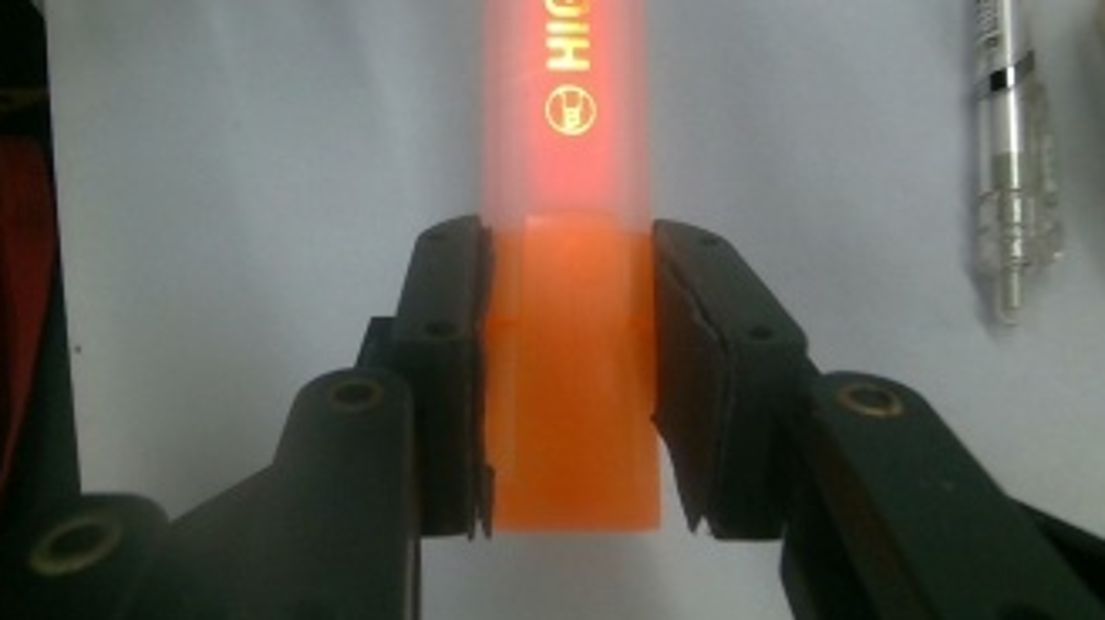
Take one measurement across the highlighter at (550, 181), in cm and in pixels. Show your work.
Physical size ≈ 1.9 cm
Opposite edges: (485, 184), (646, 179)
Size in the image = √((646 − 485)² + (184 − 179)²) = 161 px
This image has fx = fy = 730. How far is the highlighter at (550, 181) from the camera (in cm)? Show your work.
Depth = focal length × physical size / size in the image = 730 × 1.9 / 161 = 8.6 cm
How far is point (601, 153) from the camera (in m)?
0.09
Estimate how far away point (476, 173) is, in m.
0.19
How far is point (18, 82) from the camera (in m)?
0.47
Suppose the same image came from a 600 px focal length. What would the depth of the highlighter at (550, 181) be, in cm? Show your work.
Depth = focal length × physical size / size in the image = 600 × 1.9 / 161 = 7.1 cm
